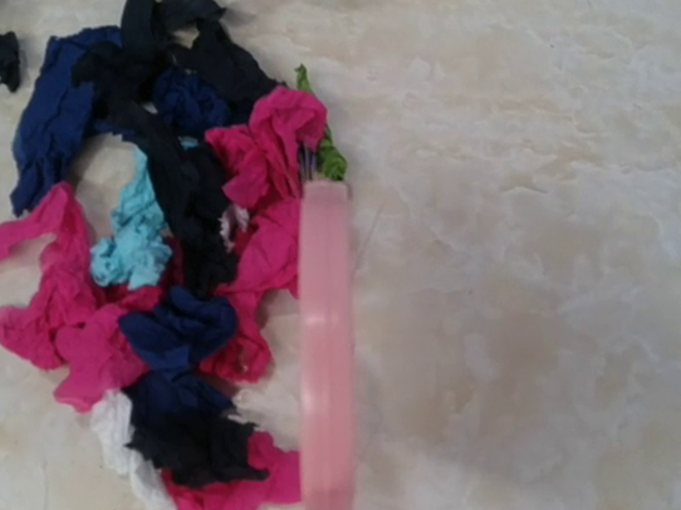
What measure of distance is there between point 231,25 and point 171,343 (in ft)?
0.764

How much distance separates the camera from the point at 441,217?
351 mm

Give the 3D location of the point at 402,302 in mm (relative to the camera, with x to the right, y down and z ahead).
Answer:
(32, 24, 329)

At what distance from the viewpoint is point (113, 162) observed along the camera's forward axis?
1.171 ft

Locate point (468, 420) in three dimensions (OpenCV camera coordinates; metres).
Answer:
(0.062, 0.080, 0.305)

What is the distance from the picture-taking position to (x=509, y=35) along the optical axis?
1.349 ft

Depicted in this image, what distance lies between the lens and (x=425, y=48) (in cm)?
40.3

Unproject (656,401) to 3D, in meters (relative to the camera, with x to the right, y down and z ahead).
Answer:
(0.164, 0.076, 0.312)

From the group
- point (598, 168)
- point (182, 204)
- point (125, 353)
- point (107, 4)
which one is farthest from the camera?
point (107, 4)

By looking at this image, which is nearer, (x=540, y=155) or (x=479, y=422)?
(x=479, y=422)

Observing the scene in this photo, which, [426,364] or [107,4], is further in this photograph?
[107,4]

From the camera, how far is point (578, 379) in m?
0.315

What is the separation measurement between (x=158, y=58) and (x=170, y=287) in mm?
154

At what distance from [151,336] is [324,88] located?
19.3cm

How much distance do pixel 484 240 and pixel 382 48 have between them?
0.146 meters

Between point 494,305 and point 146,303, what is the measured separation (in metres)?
0.175

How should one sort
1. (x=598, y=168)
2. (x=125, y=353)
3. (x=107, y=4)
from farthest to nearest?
(x=107, y=4) > (x=598, y=168) > (x=125, y=353)

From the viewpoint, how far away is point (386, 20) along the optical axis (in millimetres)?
412

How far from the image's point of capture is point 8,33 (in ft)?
1.237

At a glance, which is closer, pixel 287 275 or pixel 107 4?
pixel 287 275

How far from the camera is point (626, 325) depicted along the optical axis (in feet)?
1.078

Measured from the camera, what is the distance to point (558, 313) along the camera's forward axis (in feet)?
1.083

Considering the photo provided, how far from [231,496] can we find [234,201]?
13.6 centimetres
